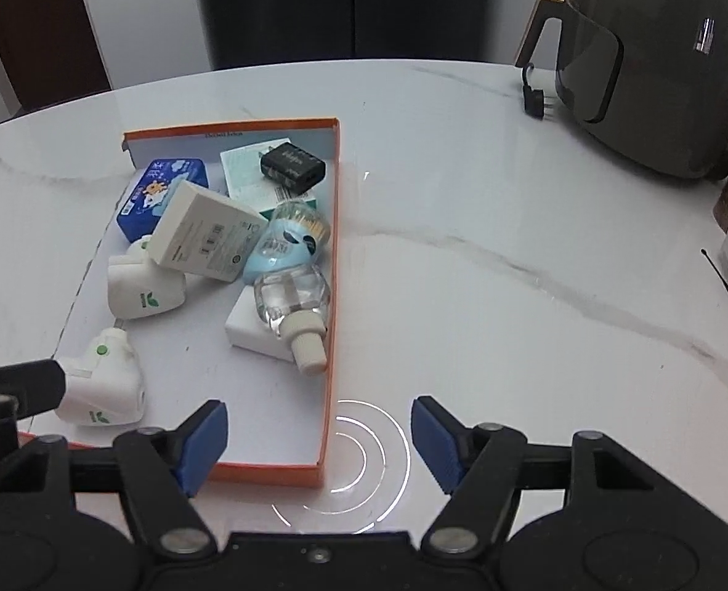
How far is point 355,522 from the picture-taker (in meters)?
0.249

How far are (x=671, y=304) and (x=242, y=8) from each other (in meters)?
1.316

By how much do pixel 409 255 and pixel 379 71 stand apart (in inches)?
13.93

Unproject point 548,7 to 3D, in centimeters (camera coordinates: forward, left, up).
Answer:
(46.6, -24.2, 36.2)

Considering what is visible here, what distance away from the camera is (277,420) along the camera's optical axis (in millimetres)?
286

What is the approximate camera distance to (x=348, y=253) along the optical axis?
378 millimetres

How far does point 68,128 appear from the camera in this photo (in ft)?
1.738

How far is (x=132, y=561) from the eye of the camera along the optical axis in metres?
0.046

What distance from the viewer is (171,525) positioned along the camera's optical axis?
57 millimetres

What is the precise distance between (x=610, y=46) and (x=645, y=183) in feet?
0.543

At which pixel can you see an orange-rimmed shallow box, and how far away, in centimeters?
(328,332), 28.3 centimeters

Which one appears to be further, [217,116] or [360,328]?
[217,116]

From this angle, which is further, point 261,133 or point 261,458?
point 261,133

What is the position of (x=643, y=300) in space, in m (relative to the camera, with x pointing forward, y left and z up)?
(0.358, -0.251, -0.003)

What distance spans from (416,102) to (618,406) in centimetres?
42.0

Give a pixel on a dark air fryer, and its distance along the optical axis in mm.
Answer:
(667, 50), 356 mm

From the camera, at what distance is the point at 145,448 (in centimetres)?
8.1

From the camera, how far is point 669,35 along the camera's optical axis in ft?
1.133

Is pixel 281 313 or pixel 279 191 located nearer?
pixel 281 313
